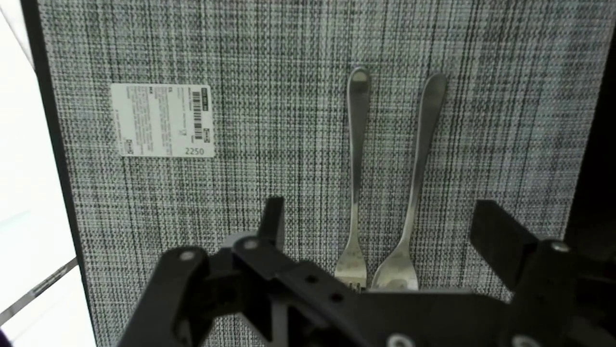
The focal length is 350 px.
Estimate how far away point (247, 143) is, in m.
0.223
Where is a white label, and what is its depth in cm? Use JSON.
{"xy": [163, 120], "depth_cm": 21.9}
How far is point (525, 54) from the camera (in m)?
0.204
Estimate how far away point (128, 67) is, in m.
0.211
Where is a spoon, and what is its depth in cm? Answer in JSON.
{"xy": [419, 168], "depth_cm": 22.3}
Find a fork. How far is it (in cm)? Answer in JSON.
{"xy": [356, 144], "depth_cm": 22.0}
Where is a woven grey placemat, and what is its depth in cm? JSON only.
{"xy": [270, 120], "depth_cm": 21.9}
